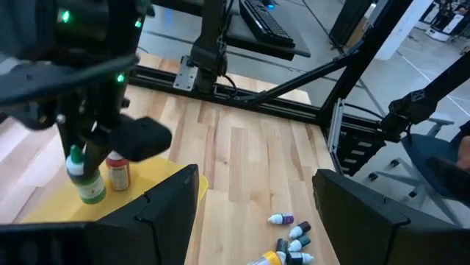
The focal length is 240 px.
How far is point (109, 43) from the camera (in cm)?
21.3
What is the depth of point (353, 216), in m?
0.076
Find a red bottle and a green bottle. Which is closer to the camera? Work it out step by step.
Red bottle: pixel (116, 162), depth: about 36.4 cm
Green bottle: pixel (90, 187), depth: about 32.2 cm
Depths: 32.2 < 36.4
Closer to the camera: green bottle
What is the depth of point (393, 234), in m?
0.061
